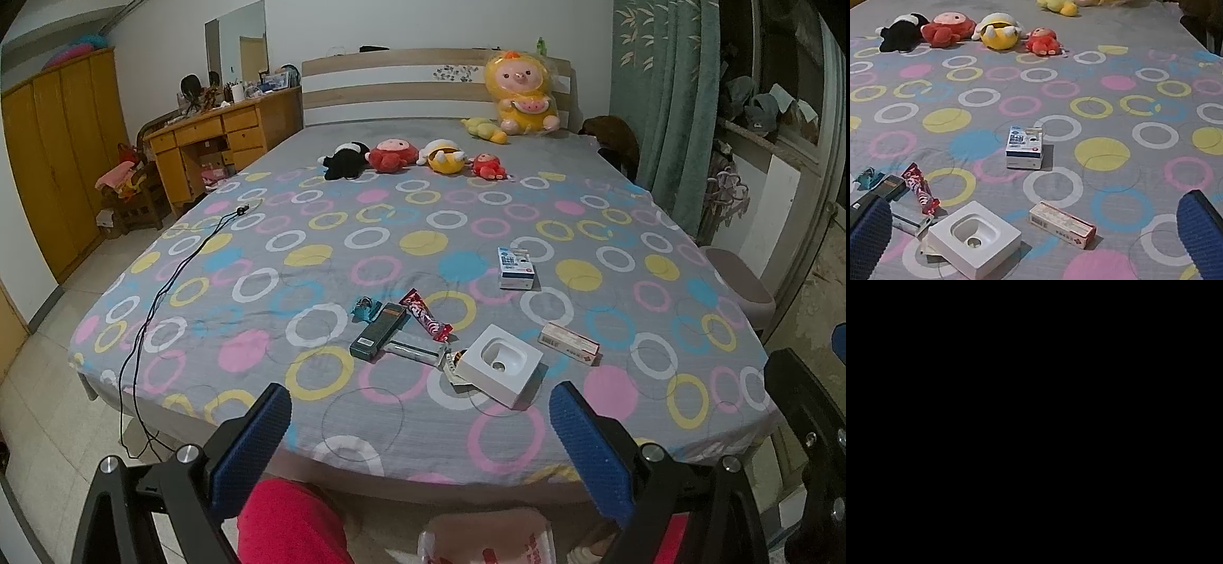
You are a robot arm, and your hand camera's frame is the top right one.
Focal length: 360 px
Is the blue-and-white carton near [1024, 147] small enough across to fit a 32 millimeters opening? no
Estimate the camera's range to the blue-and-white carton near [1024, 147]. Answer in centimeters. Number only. 63.9
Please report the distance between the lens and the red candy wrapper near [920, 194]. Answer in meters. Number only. 0.539
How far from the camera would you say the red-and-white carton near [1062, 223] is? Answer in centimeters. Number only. 49.3
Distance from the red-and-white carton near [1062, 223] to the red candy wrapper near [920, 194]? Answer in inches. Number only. 9.1
